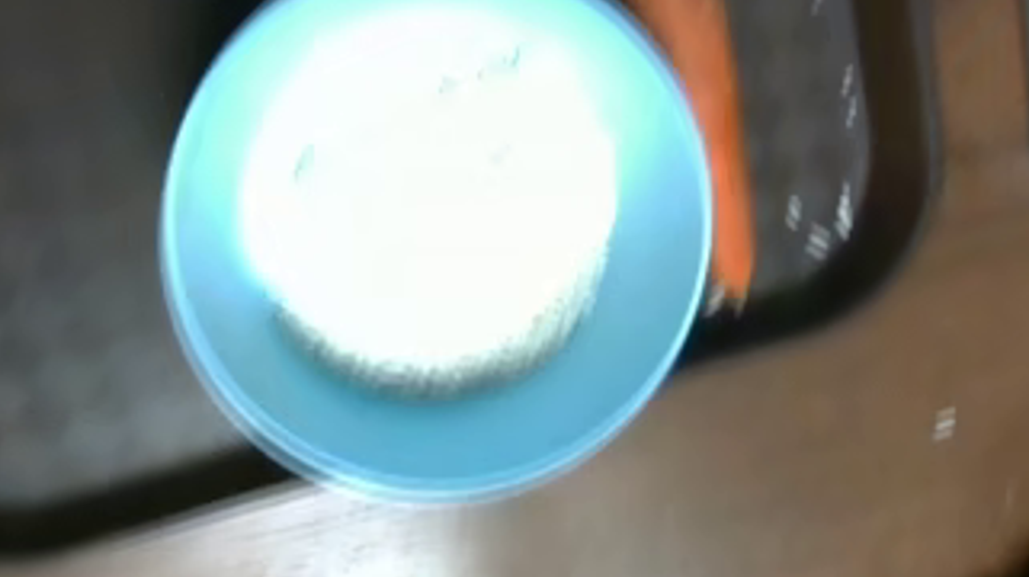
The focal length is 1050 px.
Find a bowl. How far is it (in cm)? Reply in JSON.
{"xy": [466, 447], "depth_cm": 25.6}
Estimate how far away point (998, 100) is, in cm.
29.8
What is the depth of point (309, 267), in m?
0.261
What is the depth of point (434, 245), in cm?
26.5
